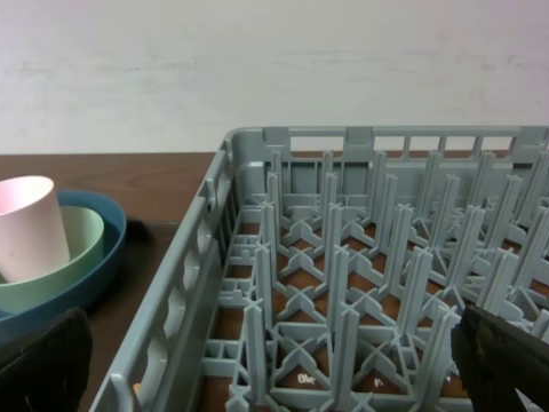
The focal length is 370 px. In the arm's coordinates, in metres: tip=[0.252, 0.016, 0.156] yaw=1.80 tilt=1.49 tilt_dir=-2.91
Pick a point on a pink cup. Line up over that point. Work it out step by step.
Pink cup: pixel (9, 215)
Spot straight below the gripper: below the picture
Gap right in the picture ≈ -0.209 m
Gap up in the picture ≈ 0.182 m
Picture right, in the arm's axes = (cos(yaw), sin(yaw)) = (cos(1.80), sin(1.80)) = (-0.227, 0.974)
Picture up, in the arm's axes = (-sin(yaw), cos(yaw)) = (-0.974, -0.227)
Move = gap right * picture right + gap up * picture up = -0.209 * (-0.227, 0.974) + 0.182 * (-0.974, -0.227) = (-0.130, -0.245) m
Goal = tip + move = (0.252, 0.016) + (-0.130, -0.245) = (0.122, -0.229) m
Distance to move = sqrt((-0.130)^2 + (-0.245)^2) = 0.277 m
Lined up already (within 0.02 m)? 0.277 >= 0.02, so no
